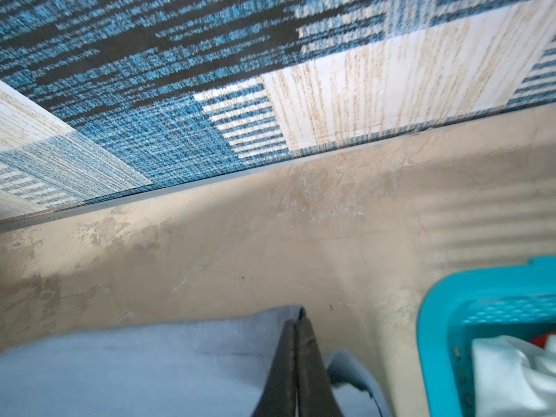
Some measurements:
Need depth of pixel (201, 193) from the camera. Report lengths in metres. 0.323 m
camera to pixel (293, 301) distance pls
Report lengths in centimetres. 24.3 cm
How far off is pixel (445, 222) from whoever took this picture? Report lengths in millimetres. 223 mm
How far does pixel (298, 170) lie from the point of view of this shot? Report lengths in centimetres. 29.1 cm
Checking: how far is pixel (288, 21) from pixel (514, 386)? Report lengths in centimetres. 28.0 cm
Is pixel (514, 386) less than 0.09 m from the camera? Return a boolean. false
